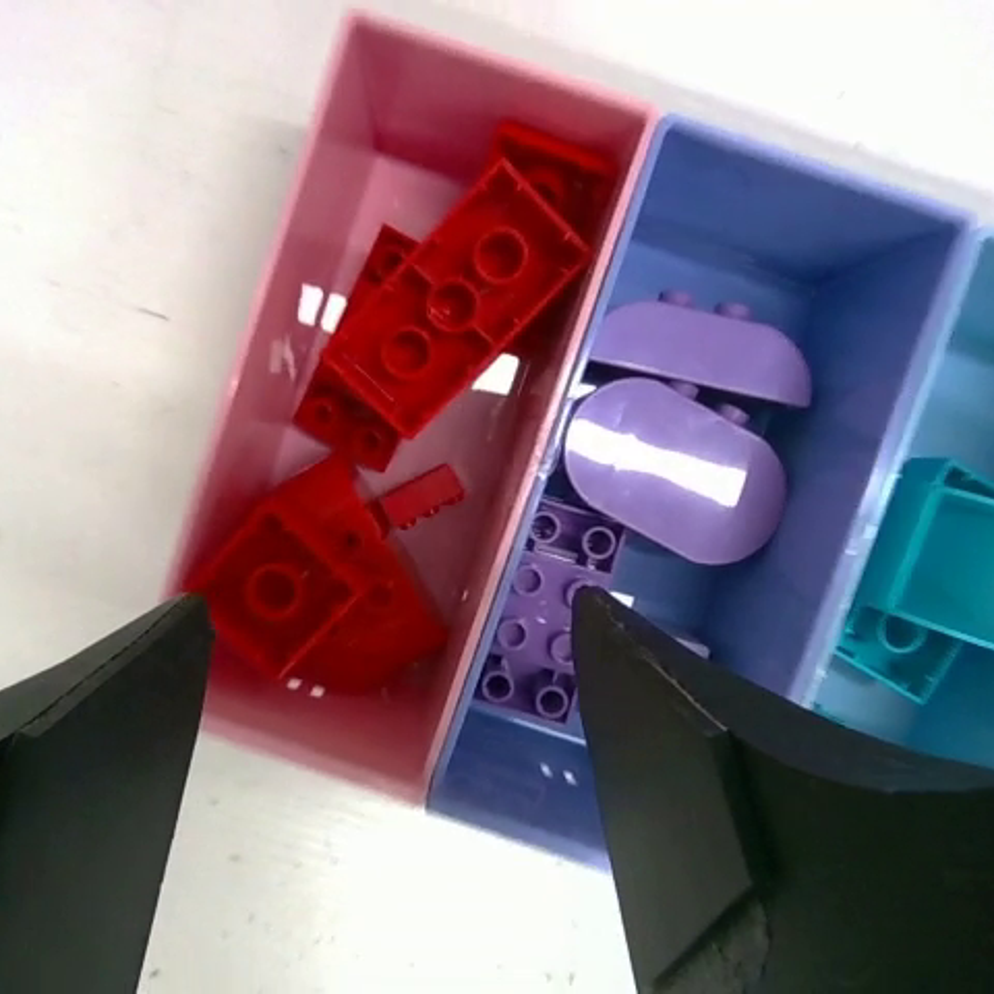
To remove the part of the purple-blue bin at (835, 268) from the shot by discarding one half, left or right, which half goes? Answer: right
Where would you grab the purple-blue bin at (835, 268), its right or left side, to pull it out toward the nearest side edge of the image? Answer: right
